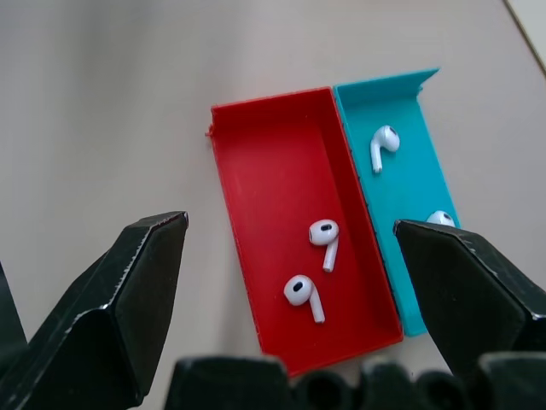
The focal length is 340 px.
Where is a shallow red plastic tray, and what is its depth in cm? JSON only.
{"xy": [256, 172], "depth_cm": 21.1}
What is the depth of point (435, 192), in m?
0.227
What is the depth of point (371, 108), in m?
0.229
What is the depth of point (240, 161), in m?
0.211
